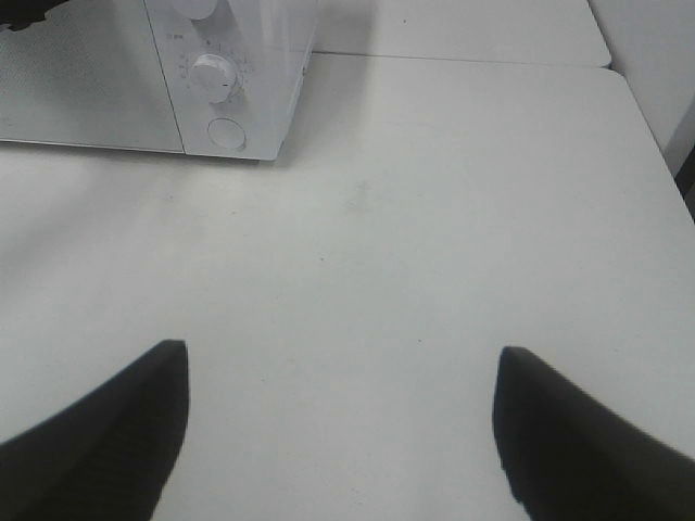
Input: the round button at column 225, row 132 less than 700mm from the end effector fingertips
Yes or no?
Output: yes
